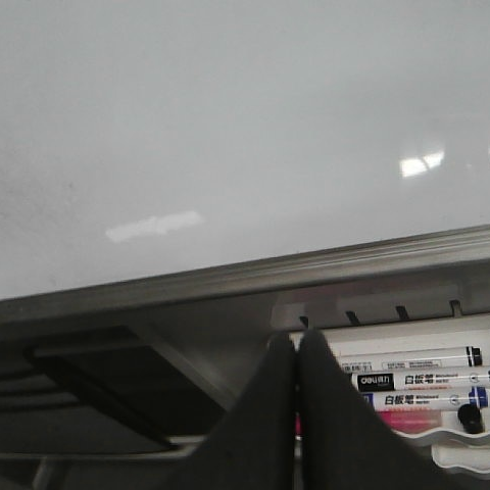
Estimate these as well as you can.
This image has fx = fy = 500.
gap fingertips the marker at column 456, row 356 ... 291 mm
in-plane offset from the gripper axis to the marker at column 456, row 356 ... right: 123 mm / down: 147 mm
